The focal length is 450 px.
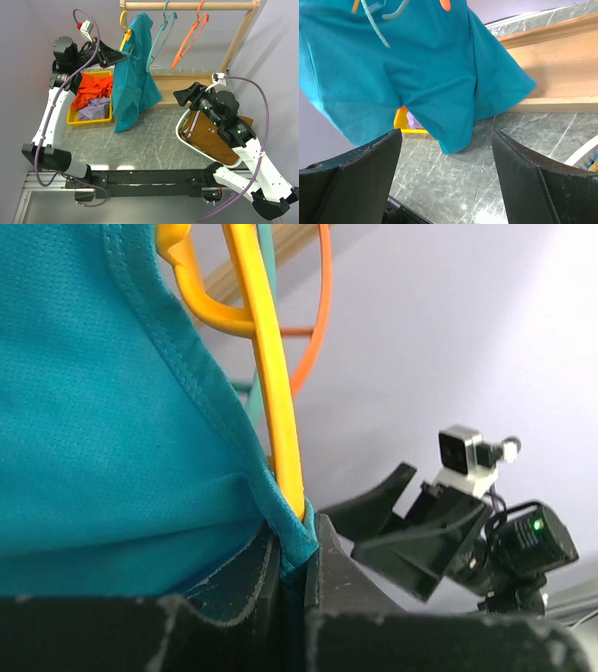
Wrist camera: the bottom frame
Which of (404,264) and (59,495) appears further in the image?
(404,264)

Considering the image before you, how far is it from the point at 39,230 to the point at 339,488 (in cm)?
81.2

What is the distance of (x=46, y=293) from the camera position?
4.93 inches

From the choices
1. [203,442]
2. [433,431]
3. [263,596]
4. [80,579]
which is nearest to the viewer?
[263,596]

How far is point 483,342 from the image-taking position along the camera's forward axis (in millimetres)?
734

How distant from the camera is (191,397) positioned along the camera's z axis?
0.13m

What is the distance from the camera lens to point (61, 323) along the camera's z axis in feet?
0.42

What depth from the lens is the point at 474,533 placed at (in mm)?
380

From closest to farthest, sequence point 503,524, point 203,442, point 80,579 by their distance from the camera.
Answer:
point 203,442 < point 80,579 < point 503,524

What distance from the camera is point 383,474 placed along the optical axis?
0.87m

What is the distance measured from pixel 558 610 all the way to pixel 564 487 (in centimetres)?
26.4

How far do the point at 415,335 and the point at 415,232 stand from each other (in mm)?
156

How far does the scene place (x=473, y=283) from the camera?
70.8 centimetres

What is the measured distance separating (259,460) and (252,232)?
0.06 meters

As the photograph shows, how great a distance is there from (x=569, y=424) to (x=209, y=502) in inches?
30.43

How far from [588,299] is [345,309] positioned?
377mm

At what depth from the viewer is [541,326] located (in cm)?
70.2

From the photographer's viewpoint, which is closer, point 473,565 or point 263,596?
point 263,596

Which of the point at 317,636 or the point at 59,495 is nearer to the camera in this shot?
the point at 317,636

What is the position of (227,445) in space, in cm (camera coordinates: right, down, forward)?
(-2.1, 0.0, 13.3)

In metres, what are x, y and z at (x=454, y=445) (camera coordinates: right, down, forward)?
(0.154, -0.002, 0.436)

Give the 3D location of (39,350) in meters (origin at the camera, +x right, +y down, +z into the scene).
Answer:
(-0.073, -0.028, 0.131)

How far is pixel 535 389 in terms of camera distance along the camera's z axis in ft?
2.42
